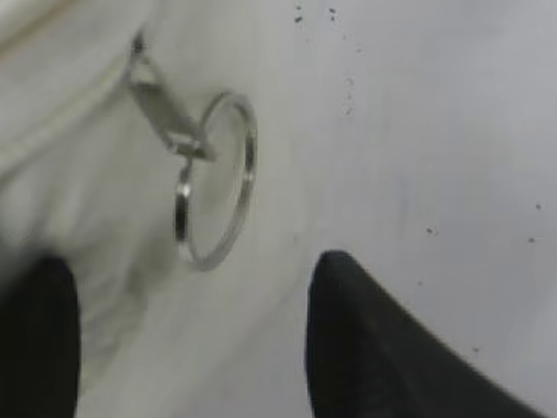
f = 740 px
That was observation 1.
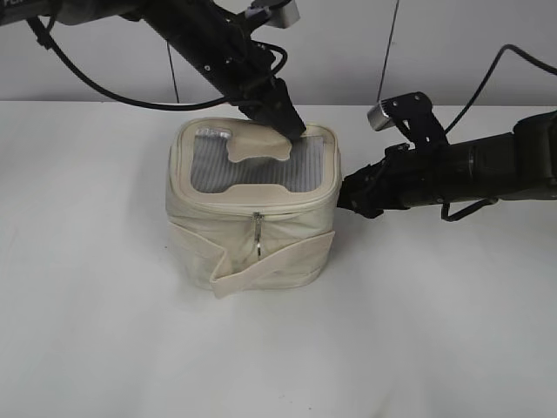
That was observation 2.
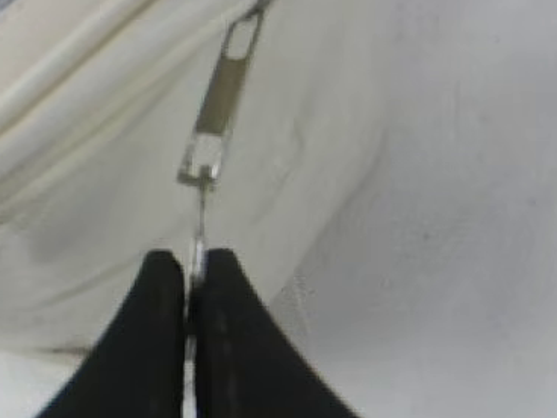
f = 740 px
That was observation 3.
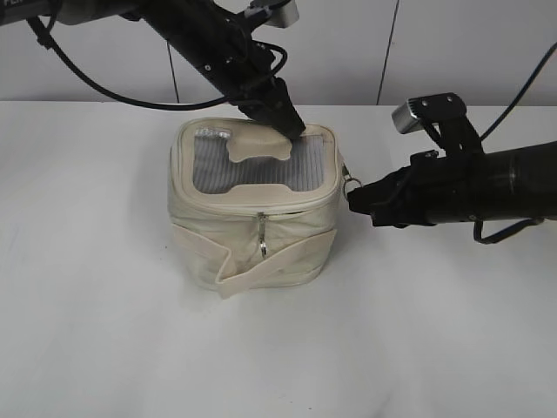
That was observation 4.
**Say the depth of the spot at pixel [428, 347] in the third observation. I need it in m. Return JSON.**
{"value_m": 0.195}

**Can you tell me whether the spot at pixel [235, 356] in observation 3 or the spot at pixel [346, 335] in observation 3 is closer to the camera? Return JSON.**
{"value": "spot at pixel [235, 356] in observation 3"}

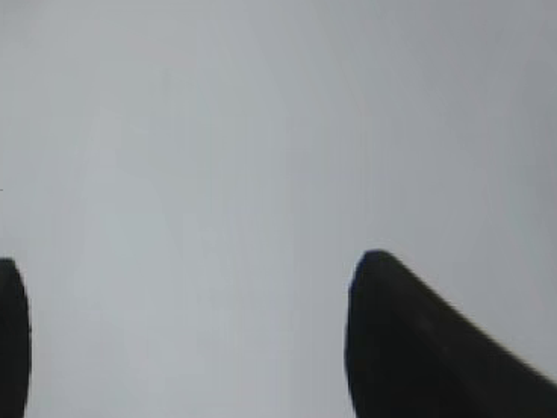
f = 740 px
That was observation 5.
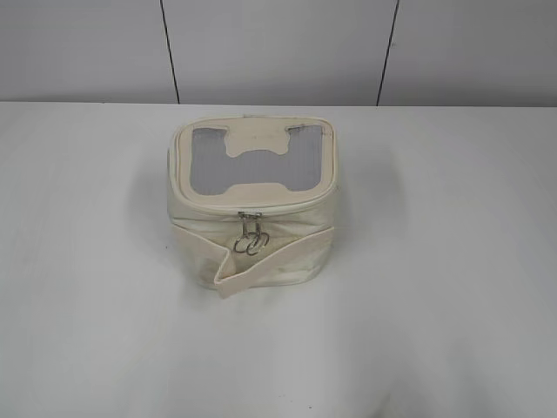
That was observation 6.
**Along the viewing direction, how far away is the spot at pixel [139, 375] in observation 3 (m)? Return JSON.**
{"value_m": 0.084}

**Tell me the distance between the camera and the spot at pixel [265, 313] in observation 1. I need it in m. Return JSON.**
{"value_m": 0.181}

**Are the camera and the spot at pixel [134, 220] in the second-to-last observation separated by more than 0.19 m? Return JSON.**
{"value": true}

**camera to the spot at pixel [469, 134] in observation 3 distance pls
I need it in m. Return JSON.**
{"value_m": 0.211}

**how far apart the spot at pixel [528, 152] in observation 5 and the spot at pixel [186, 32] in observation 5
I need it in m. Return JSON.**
{"value_m": 0.206}

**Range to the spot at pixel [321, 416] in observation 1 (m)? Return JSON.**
{"value_m": 0.115}

